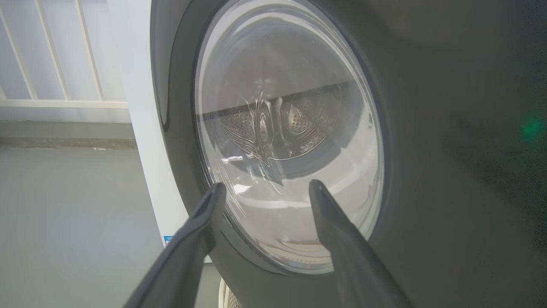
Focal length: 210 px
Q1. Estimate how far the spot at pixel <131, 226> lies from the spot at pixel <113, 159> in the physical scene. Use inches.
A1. 20.3 inches.

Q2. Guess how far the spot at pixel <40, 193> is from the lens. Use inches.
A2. 30.8 inches.

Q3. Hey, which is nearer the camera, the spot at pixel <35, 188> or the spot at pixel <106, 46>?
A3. The spot at pixel <35, 188>.

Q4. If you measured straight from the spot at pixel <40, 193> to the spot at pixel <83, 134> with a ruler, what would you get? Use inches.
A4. 15.4 inches.

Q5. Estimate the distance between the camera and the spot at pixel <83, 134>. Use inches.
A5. 42.1 inches.

